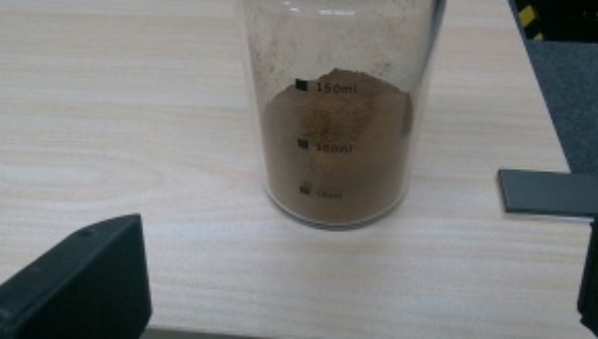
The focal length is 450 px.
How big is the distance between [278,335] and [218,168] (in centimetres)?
7.7

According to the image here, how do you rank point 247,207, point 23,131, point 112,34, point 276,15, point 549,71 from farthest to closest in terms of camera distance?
point 549,71, point 112,34, point 23,131, point 247,207, point 276,15

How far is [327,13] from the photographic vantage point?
4.13 inches

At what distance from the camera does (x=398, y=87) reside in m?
0.122

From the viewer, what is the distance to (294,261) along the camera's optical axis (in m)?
0.154

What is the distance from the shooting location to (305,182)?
14.6cm

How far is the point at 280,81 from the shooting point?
122 mm

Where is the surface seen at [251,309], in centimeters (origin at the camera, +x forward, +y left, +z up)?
(14.3, 1.5, -4.5)

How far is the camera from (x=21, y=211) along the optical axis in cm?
17.6

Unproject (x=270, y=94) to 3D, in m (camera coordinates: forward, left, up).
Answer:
(0.128, 0.008, 0.021)

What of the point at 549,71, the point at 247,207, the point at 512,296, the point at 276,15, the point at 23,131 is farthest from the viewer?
the point at 549,71

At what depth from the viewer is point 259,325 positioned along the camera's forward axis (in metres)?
0.139

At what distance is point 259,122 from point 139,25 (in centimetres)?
16.5

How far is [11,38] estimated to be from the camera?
10.45 inches

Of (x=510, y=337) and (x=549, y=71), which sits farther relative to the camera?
(x=549, y=71)

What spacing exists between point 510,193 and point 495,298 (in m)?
0.045

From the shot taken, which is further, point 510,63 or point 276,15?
point 510,63

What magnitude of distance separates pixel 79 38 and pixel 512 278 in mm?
253

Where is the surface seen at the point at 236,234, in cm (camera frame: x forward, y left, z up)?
(16.3, 2.2, -2.4)

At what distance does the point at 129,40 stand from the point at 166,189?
12.0 cm

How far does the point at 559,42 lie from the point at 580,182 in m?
1.463

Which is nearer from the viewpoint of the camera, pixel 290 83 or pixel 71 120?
pixel 290 83

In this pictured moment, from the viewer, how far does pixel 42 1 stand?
11.66 inches
